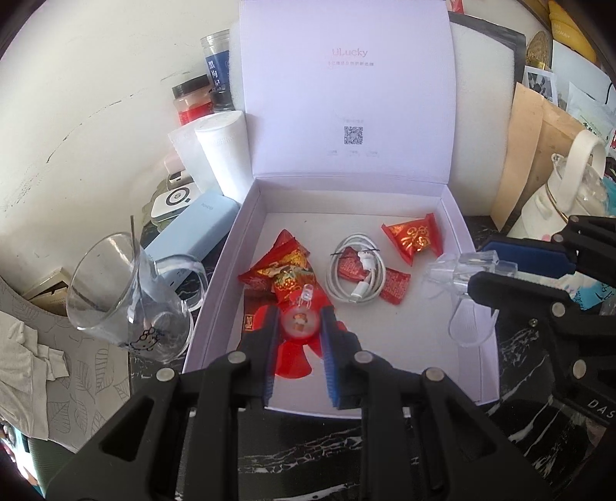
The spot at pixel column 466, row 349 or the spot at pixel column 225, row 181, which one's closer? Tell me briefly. The spot at pixel column 466, row 349, I think.
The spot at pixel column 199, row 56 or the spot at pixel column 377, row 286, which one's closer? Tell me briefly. The spot at pixel column 377, row 286, I think.
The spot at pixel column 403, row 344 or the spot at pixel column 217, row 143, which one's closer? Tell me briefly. The spot at pixel column 403, row 344, I think.
